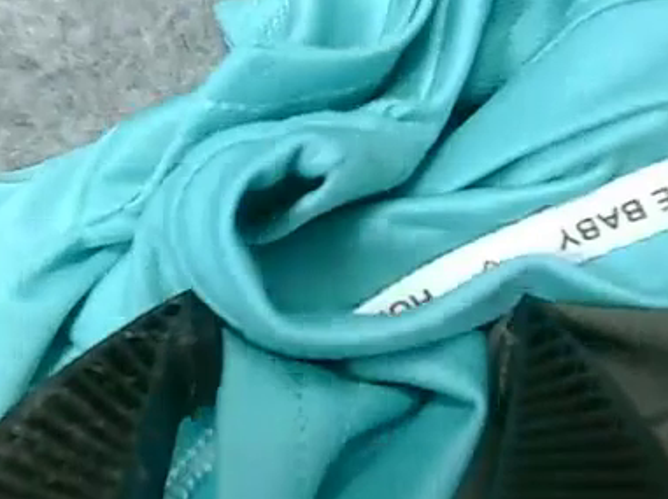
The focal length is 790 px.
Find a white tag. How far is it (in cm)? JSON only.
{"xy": [588, 226], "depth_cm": 14.0}
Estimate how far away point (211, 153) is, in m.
0.140
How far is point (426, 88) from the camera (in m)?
0.146
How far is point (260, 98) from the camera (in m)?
0.143
